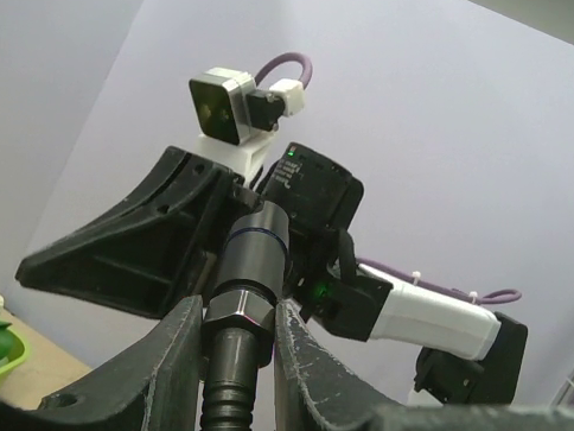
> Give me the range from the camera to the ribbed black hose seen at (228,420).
roughly 11.2 centimetres
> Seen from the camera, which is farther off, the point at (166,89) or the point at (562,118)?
the point at (166,89)
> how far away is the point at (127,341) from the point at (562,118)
roughly 89.4 centimetres
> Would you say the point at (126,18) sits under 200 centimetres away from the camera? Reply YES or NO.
YES
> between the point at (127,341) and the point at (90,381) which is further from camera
the point at (127,341)
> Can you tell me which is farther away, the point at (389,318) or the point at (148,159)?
the point at (148,159)
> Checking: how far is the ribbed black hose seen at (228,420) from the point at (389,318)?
roughly 32.8 centimetres
